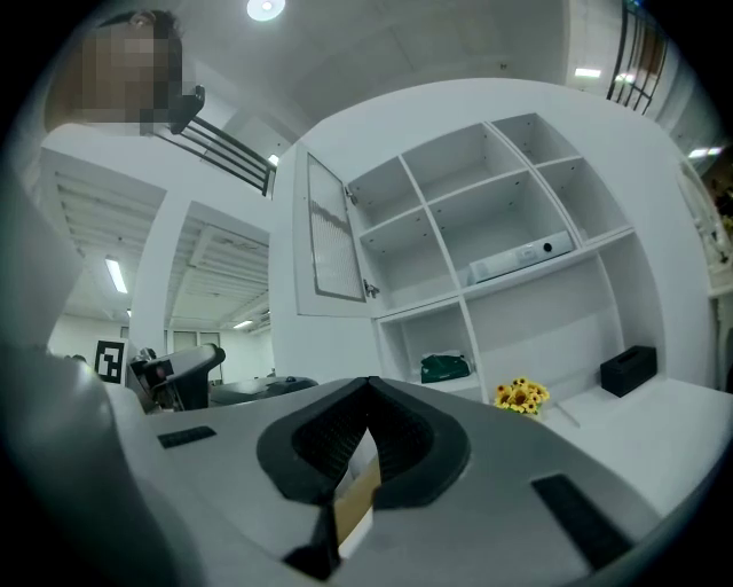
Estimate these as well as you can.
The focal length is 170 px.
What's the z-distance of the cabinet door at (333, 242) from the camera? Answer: 49.6 centimetres
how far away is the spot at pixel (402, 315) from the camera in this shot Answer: 53.7 centimetres
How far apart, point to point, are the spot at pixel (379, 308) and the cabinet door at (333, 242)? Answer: 28.2 centimetres
